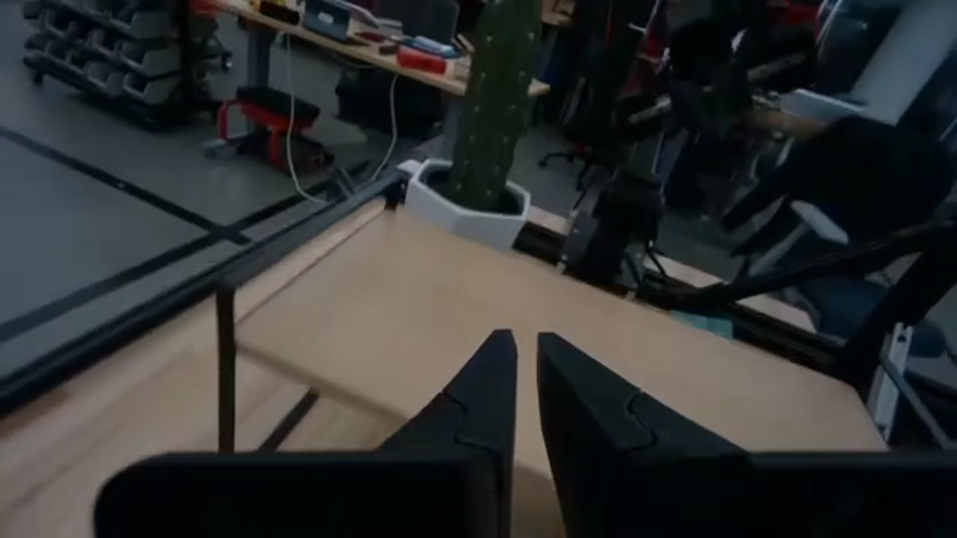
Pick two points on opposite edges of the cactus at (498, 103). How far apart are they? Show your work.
Real span ~ 6.5 cm
Endpoints: (466, 97), (529, 109)
Span in pixels = sqrt((529 - 466)**2 + (109 - 97)**2) = 64 px
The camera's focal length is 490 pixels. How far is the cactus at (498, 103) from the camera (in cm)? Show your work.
Depth = focal length * real span / span in pixels = 490 * 6.5 / 64 = 49.8 cm
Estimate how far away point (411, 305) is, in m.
0.323
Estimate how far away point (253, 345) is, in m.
0.259
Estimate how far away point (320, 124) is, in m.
3.238
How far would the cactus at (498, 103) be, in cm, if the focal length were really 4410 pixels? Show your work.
Depth = focal length * real span / span in pixels = 4410 * 6.5 / 64 = 447.9 cm
